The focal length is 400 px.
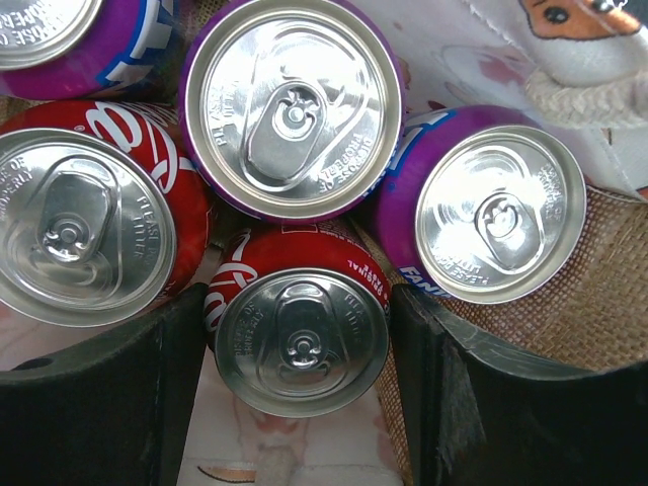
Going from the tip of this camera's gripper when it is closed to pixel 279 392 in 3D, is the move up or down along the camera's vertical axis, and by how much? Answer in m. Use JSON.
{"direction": "down", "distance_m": 0.027}

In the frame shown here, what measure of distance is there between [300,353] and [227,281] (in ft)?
0.099

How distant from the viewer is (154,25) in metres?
0.106

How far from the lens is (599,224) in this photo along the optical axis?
0.386ft

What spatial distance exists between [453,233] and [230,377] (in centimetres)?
7.8

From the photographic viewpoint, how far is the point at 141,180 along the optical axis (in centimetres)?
10.1

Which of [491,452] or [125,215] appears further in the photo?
[125,215]

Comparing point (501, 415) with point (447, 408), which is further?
point (447, 408)

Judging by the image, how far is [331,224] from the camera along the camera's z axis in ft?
0.422

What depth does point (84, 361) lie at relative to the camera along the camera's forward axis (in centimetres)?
7.5

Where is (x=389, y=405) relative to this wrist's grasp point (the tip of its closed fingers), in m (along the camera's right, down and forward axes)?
(0.033, 0.043, 0.001)

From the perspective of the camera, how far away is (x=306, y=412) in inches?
4.79

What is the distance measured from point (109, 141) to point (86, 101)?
0.055ft

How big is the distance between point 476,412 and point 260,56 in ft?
0.304

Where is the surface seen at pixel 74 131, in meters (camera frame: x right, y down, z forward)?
(-0.060, -0.028, 0.095)

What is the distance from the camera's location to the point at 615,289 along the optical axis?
10.9cm

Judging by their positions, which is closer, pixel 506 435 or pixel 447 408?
pixel 506 435

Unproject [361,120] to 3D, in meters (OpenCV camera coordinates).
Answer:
(0.010, -0.033, 0.103)

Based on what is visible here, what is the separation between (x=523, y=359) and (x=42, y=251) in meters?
0.115

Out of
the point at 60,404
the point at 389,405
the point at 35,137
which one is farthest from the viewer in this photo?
the point at 389,405

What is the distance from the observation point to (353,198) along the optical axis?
10.8 centimetres

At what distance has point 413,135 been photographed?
0.117 metres

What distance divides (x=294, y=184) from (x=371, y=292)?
0.125 feet

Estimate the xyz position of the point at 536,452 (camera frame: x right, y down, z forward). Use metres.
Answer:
(0.032, 0.031, 0.060)

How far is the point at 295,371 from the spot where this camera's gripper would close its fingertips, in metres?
0.036

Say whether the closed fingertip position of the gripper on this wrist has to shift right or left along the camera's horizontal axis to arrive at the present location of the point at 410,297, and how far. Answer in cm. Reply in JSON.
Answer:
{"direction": "right", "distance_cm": 3.5}

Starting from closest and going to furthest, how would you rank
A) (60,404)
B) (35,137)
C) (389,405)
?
1. (60,404)
2. (35,137)
3. (389,405)
